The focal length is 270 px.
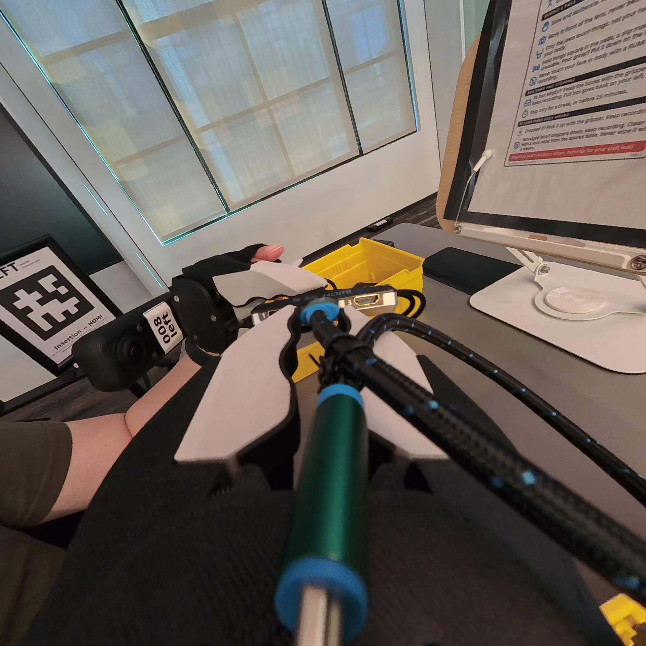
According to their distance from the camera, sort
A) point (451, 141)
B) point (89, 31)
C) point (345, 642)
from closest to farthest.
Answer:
point (345, 642) → point (451, 141) → point (89, 31)

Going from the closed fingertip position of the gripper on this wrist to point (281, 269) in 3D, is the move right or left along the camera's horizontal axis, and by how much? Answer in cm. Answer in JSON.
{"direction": "left", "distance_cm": 2.8}

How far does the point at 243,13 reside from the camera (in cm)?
217.0

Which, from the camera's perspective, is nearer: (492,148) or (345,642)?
(345,642)

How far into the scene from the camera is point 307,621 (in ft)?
0.126

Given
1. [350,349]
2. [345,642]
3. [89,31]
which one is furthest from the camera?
[89,31]

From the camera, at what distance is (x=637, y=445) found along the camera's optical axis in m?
0.237

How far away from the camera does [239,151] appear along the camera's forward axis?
2530mm

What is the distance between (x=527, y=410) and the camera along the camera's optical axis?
292mm

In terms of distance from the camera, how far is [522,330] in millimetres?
373

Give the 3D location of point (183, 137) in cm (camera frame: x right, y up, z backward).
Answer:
(-121.0, 160.9, -234.6)

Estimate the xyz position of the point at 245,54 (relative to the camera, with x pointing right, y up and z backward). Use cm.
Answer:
(-64.8, 225.6, -227.6)

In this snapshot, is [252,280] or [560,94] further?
[560,94]

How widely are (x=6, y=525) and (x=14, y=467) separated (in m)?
0.056

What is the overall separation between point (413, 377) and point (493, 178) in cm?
36.4

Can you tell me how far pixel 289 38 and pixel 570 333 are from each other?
10.554 feet

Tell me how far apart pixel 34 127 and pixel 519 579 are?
323.0cm

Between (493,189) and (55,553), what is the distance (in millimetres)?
650

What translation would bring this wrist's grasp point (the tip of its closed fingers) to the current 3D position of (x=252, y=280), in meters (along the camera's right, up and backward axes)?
(-0.050, 0.024, -0.053)

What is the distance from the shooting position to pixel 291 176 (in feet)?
9.073

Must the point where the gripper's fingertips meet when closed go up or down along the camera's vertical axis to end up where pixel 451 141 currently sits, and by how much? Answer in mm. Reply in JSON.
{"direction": "up", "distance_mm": 250}

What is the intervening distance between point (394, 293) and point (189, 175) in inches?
115.85

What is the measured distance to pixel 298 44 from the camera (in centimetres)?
236.4

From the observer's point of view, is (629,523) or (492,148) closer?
(629,523)

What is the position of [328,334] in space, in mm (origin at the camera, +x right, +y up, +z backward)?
(2, -4, -98)

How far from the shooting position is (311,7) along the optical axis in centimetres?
229.5

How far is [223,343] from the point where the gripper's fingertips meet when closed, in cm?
13.2
